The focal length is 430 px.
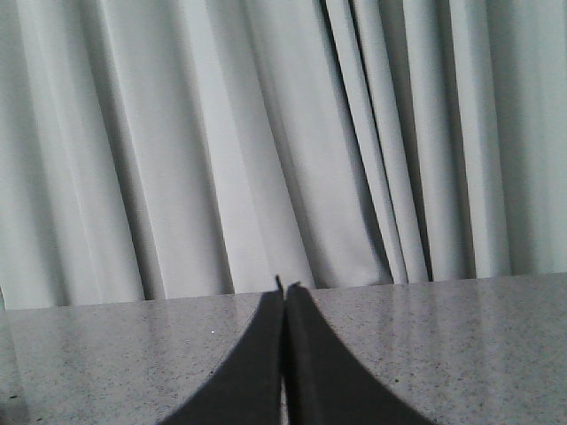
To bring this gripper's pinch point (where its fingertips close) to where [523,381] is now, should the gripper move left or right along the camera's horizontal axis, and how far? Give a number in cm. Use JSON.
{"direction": "right", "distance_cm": 19.0}

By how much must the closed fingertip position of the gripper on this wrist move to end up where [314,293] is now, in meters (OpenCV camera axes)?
(0.041, 0.102, 0.524)

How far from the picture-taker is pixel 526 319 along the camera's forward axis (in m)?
0.461

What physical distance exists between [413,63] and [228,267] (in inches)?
16.68

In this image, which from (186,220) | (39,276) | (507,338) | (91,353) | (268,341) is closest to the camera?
(268,341)

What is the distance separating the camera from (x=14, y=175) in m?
0.745

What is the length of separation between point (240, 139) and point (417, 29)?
11.31 inches

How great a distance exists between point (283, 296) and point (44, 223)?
78.8cm

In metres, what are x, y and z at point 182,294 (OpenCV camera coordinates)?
(-0.172, 0.150, 0.714)

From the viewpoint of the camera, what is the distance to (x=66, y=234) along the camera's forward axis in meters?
0.786

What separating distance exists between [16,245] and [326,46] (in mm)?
619

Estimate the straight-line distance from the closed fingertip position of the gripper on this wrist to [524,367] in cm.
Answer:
34.3

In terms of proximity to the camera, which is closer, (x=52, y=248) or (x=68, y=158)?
(x=68, y=158)

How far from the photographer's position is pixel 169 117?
27.21 inches

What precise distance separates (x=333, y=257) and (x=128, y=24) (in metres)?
0.478

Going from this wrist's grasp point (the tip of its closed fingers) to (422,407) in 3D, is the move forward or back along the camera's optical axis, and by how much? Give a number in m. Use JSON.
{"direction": "forward", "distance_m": 0.220}

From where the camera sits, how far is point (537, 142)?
0.594 meters

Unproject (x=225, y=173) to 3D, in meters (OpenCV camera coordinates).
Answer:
(-0.096, -0.047, 0.673)

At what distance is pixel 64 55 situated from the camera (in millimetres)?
688

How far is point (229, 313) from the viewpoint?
60.2 cm

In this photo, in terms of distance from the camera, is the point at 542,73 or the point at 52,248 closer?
the point at 542,73

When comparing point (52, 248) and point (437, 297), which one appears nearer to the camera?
point (437, 297)

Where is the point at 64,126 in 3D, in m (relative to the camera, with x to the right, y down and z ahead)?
(-0.356, -0.123, 0.698)

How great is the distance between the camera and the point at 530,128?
0.594m

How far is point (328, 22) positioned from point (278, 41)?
7.7 cm

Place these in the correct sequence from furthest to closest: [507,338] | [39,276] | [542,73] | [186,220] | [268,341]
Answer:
[39,276] → [186,220] → [542,73] → [507,338] → [268,341]

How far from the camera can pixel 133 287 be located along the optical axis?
733mm
